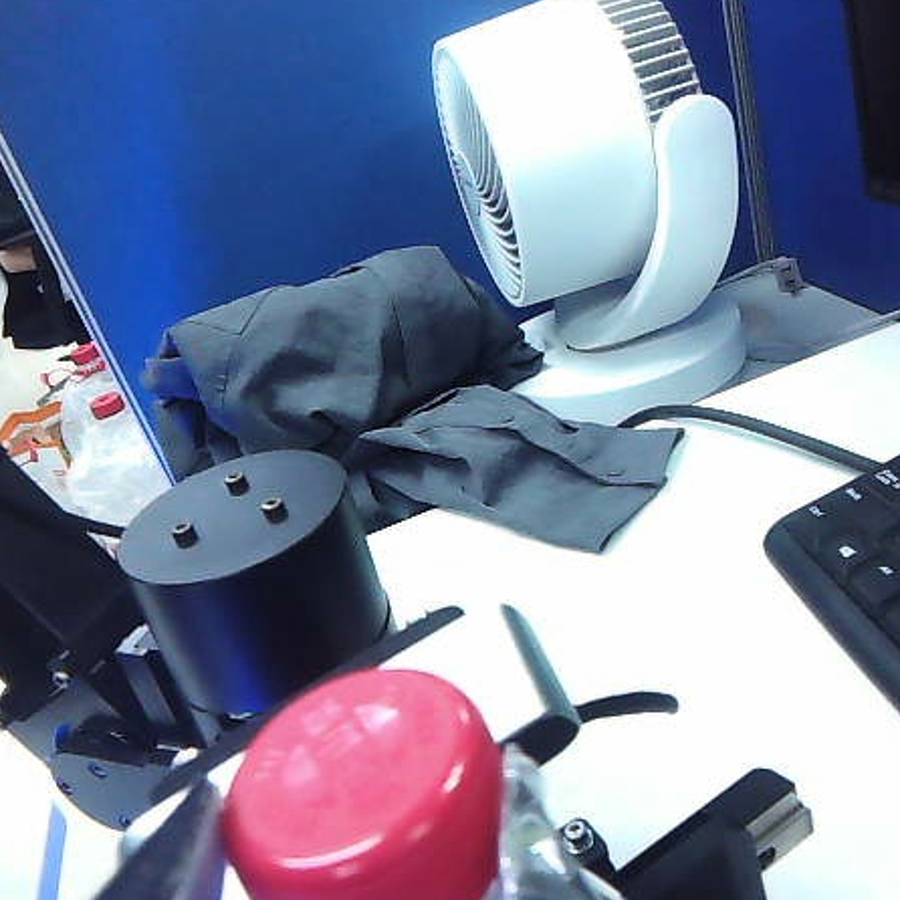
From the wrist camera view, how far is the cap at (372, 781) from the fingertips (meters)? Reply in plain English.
The gap is 0.004 metres.

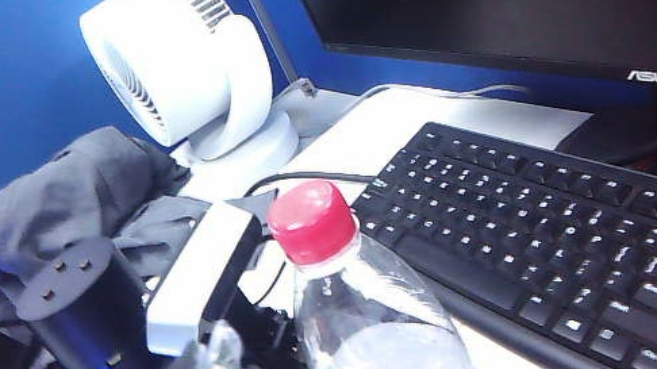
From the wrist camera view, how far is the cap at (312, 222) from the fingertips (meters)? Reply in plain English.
The gap is 0.147 metres.

